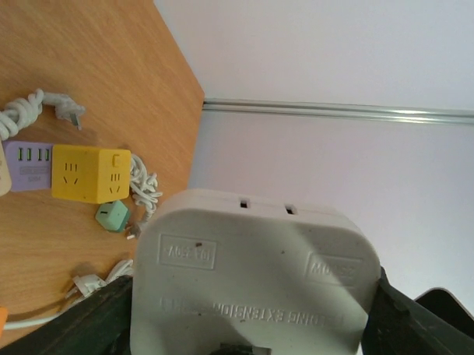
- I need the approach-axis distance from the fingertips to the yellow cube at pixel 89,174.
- 0.215m
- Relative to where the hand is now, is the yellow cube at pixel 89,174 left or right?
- left
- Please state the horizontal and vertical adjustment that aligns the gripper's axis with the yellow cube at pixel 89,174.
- 0.169m to the left / 0.057m down
